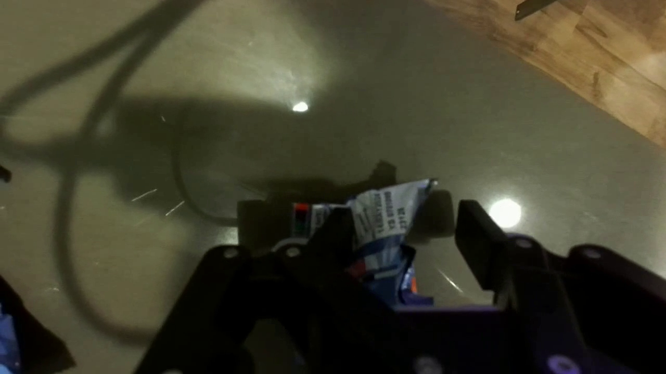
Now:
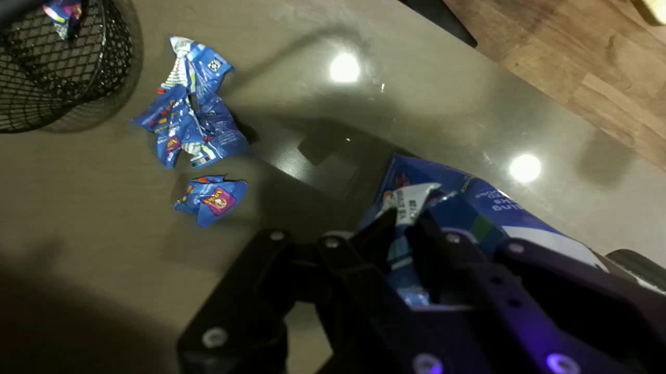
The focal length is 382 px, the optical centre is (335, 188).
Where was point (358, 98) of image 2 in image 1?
hidden
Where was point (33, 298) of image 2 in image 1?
out of view
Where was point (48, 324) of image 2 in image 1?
out of view
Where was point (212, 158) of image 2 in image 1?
out of view
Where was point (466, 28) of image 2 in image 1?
hidden
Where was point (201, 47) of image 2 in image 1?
out of view
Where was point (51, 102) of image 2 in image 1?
out of view
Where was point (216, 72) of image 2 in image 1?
out of view
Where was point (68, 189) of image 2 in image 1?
out of view
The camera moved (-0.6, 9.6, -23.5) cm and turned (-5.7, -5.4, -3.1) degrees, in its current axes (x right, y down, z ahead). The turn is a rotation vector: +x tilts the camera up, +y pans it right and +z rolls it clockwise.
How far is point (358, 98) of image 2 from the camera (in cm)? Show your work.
Same point in image 1: hidden, so can't triangulate
Depth by eye ≈ 40.3 cm
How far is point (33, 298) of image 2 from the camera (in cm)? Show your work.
Same point in image 1: out of view, so can't triangulate
Depth by eye ≈ 44.1 cm
